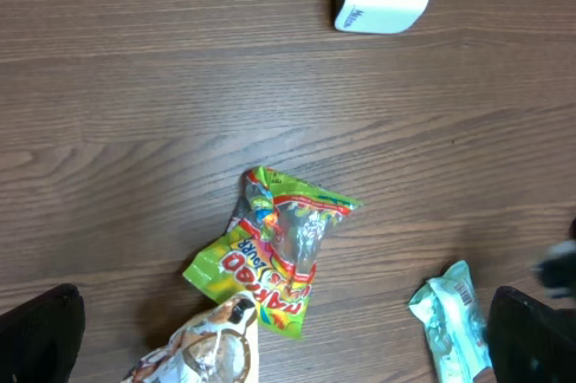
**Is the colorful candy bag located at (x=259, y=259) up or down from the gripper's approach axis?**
down

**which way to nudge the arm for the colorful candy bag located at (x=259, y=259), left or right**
left

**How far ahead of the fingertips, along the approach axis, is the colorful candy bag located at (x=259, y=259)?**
approx. 22 centimetres

